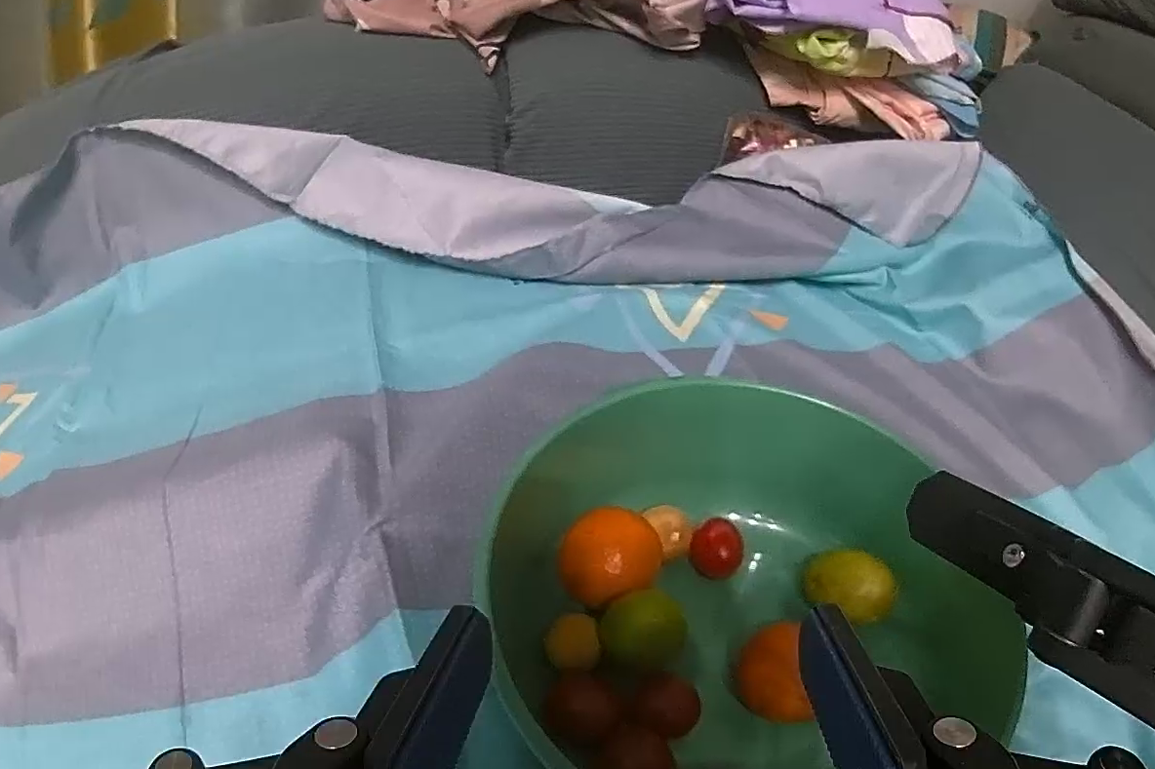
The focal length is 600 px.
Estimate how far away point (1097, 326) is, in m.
0.470
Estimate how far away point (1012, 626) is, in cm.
19.7
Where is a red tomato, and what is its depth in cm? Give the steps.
Pixel: (716, 540)
Endpoints: (715, 518), (715, 578)
Apparent size = 578 - 518 = 60 px
Actual size: about 2.8 cm
Depth = focal length * actual size / apparent size = 600 * 2.8 / 60 = 28.0 cm
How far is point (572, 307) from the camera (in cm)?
40.9
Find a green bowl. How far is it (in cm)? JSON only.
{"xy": [809, 479], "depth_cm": 28.9}
